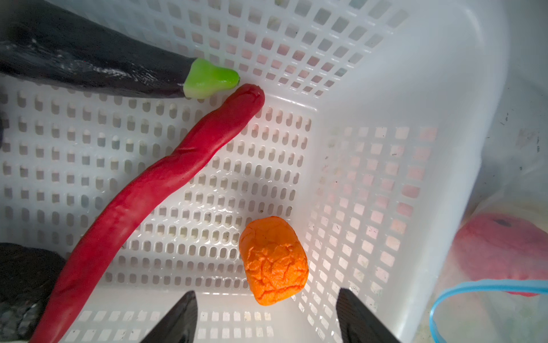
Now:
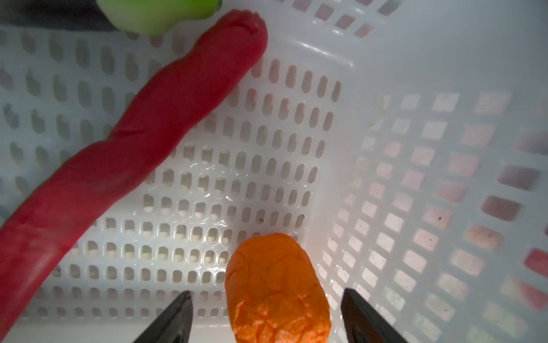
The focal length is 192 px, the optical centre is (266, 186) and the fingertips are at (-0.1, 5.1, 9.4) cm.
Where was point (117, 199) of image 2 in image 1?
[174, 191]
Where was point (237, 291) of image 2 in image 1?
[248, 243]
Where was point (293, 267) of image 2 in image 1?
[283, 231]
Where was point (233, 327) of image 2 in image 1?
[246, 263]
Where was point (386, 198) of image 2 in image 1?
[352, 193]
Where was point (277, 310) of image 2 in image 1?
[273, 252]
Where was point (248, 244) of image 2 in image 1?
[254, 222]
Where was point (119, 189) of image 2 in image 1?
[177, 184]
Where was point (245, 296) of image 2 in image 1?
[253, 245]
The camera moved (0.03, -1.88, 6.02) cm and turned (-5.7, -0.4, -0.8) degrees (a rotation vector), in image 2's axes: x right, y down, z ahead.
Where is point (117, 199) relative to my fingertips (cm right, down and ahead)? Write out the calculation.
In image 1: (174, 191)
Lens distortion: small
Without the rotation = (174, 191) rotated by (5.7, 0.4, 0.8) degrees = (175, 171)
Shift in x = 175 - 117 = 58 px
Pixels from centre = 175 - 266 = -91 px
Depth = (focal length · move right - pixels from centre · move ahead) / shift = (192 · 0.03 - (-91) · 6.02) / 58 = (5.76 - (-547.82)) / 58 = 553.58 / 58 = 9.5 cm
Right of the camera = (x - centre x) · depth / focal length = (117 - 266) · 9.5 / 192 = -7.4 cm
Down from the camera = (y - centre y) · depth / focal length = (199 - 186) · 9.5 / 192 = 0.6 cm
From the fingertips = (right, down, depth) - fingertips = (-7.4, 0.6, 9.5) - (-0.1, 5.1, 9.4) = (-7.3, -4.5, 0.1) cm
Would closing now pinch that exact spot? no
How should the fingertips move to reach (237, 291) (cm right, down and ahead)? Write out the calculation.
In image 1: (248, 243)
Lens distortion: small
Without the rotation = (248, 243) rotated by (5.7, 0.4, 0.8) degrees = (249, 222)
Shift in y = 222 - 291 = -69 px
Pixels from centre = 222 - 186 = 36 px
Depth = (focal length · move down - pixels from centre · move ahead) / shift = (192 · (-1.88) - 36 · 6.02) / (-69) = (-360.96 - 216.72) / (-69) = -577.68 / (-69) = 8.4 cm
Right of the camera ≈ -1.3 cm
Down from the camera ≈ 4.2 cm
From the fingertips = (right, down, depth) - fingertips = (-1.3, 4.2, 8.4) - (-0.1, 5.1, 9.4) = (-1.2, -0.9, -1.0) cm
Would closing now pinch that exact spot? maybe
